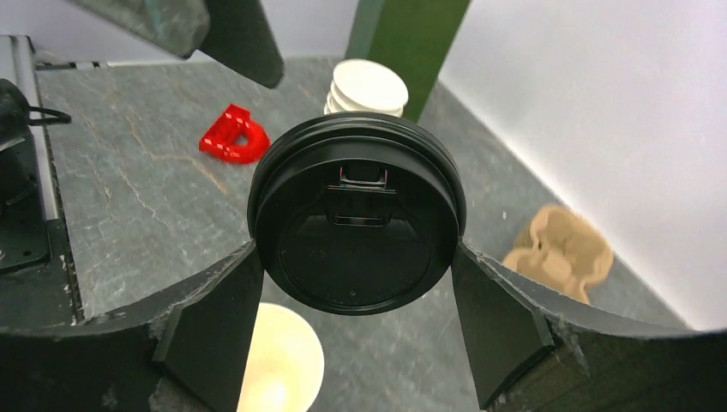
I'd like to know the distance between pixel 318,242 and pixel 699,173. Measure in cm. A rough figure will do. Reply in plain English.
Best guess: 63 cm.
From this vantage point, how far off is pixel 318,242? Measure in cm. A rough figure will do. Reply in plain English.
Its depth is about 14 cm.
For the log: distance between pixel 417,129 and pixel 178,203? Measure in cm. A rough figure will do. Reply in plain English.
Around 39 cm.
Estimate how far from the lens pixel 627,225 is. Measure in cm. A rough figure will do. Reply in plain English.
Pixel 627,225 sits about 61 cm away.
closer one? pixel 178,203 / pixel 351,166
Reply in plain English.
Pixel 351,166 is nearer.
Find the distance between pixel 699,173 and the camera. Measure in cm. A rough figure will do. Reply in plain English.
Roughly 53 cm.
